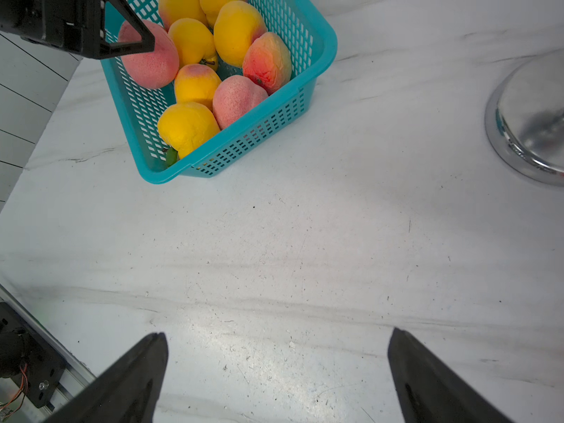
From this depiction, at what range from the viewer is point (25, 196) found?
467mm

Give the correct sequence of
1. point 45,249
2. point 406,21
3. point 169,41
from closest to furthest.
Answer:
point 169,41, point 406,21, point 45,249

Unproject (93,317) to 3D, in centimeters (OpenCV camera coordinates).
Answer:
(-30.1, 15.8, 37.1)

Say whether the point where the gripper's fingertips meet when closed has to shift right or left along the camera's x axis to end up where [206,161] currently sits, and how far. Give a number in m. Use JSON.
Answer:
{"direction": "left", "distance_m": 0.097}

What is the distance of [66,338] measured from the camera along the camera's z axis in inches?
14.80

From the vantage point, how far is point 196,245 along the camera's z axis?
13.93 inches

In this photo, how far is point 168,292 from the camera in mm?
349

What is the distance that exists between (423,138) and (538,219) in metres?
0.145

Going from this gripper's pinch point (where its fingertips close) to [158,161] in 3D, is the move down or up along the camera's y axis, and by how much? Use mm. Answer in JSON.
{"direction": "up", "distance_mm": 110}

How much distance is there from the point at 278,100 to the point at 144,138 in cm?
18.3

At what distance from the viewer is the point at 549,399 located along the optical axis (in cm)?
23.5

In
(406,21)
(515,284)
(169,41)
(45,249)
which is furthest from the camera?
(45,249)

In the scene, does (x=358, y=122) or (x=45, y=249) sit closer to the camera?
(x=358, y=122)

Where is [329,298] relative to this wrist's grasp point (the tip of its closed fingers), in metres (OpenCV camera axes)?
(0.061, 0.050, 0.202)

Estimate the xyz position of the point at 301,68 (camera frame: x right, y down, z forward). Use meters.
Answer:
(0.027, -0.184, 0.328)

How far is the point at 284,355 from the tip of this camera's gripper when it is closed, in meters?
0.232

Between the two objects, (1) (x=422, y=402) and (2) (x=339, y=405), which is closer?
(1) (x=422, y=402)

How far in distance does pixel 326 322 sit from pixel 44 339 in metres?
0.463

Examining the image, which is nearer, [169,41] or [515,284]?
[515,284]

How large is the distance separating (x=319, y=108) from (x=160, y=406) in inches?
17.69

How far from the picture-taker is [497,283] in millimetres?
262

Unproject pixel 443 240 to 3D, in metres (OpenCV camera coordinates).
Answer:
(0.189, 0.031, 0.282)

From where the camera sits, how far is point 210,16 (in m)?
0.371

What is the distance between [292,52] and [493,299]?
0.372 metres

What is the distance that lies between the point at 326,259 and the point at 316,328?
7.9 cm

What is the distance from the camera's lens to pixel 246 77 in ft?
1.000

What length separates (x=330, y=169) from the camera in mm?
330
